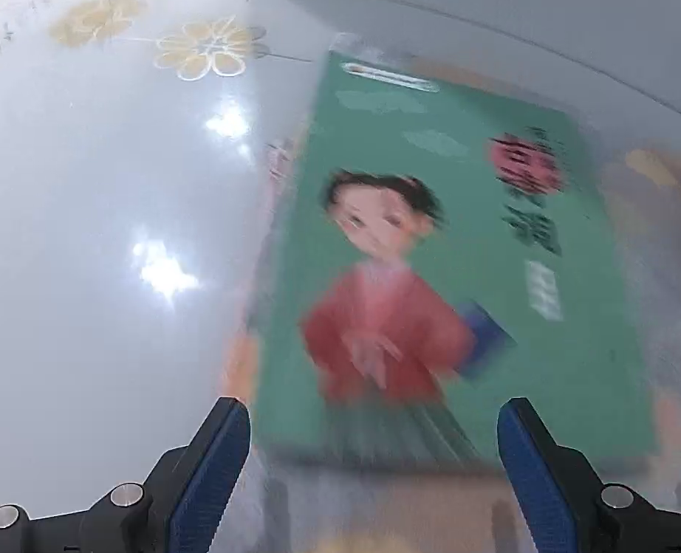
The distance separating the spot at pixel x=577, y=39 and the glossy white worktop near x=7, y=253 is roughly 0.42 metres.
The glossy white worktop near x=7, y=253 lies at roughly 0.17 metres from the camera.
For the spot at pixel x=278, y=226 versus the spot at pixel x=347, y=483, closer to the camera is the spot at pixel x=347, y=483.
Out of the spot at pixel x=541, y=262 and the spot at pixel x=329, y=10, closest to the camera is the spot at pixel x=541, y=262.
